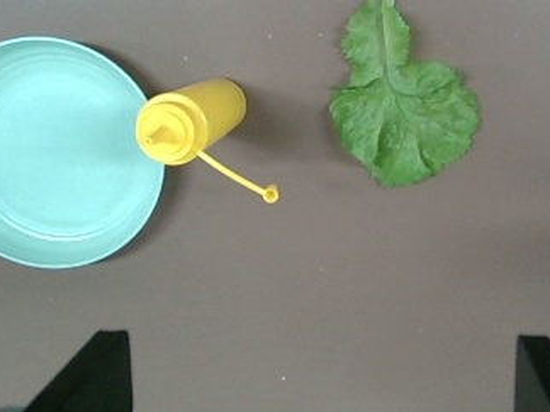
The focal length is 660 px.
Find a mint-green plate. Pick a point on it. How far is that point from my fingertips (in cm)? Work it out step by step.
Where the fingertips would meet: pixel (329, 350), depth ≈ 16.4 cm
Mint-green plate: pixel (41, 172), depth ≈ 56.6 cm
Forward = object depth − fingertip depth = 56.6 − 16.4 = 40.2 cm
Right of the fingertips ≈ -27.6 cm
Down from the fingertips ≈ -0.7 cm
Total distance = √(forward² + right² + down²) = √(40.2² + (-27.6)² + (-0.7)²) = 48.8 cm
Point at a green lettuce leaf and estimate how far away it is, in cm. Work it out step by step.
Position in the image: (408, 117)
Opposite edges: (346, 32), (442, 168)
Span in pixels = √((442 − 346)² + (168 − 32)²) = 166 px
Real span ≈ 14.2 cm
Distance = focal length × real span / span in pixels = 660 × 14.2 / 166 = 56.5 cm
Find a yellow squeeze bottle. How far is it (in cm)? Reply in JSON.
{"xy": [189, 117], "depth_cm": 41.6}
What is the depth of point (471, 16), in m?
0.553
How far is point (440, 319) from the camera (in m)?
0.592
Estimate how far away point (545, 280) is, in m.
0.586
